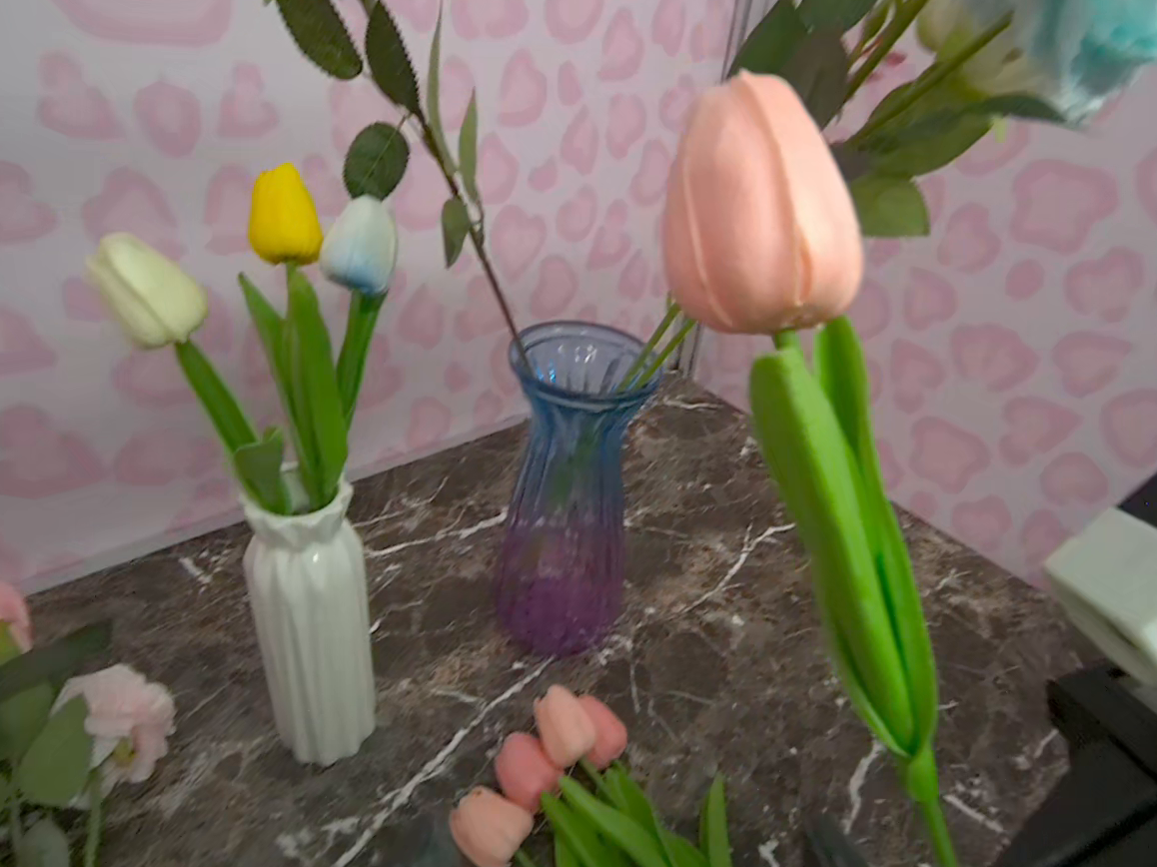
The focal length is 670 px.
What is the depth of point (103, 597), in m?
0.506
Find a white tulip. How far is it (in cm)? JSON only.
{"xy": [154, 298], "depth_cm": 26.6}
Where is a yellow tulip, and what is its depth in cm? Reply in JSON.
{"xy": [287, 235], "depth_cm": 32.1}
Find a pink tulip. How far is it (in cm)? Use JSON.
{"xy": [759, 214], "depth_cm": 11.8}
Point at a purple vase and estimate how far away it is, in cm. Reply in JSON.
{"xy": [560, 563], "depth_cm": 47.8}
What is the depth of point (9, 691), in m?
0.377
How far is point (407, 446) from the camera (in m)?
0.717
